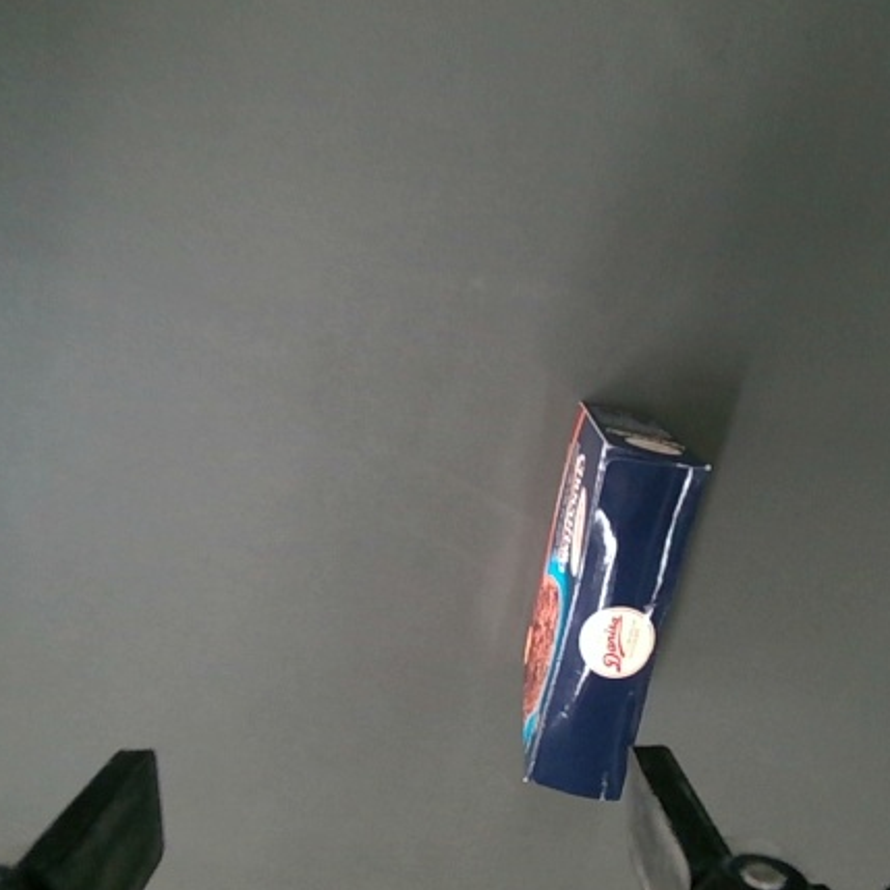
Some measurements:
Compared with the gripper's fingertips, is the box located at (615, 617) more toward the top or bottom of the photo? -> top
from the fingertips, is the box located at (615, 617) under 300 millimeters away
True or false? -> true
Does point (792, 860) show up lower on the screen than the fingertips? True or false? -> true
